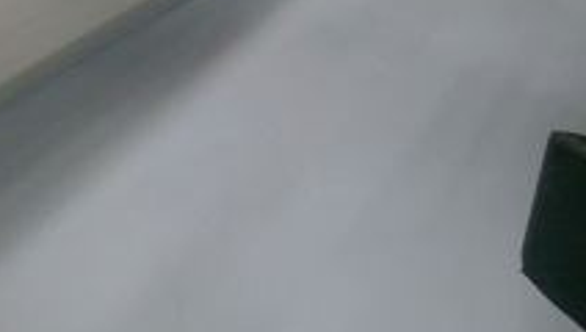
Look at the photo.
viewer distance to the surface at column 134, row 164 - 26.2 cm.
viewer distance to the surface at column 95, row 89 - 28.7 cm.
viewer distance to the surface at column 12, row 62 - 26.7 cm.
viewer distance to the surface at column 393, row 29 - 37.2 cm.
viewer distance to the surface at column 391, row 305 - 24.3 cm.
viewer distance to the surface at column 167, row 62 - 31.2 cm.
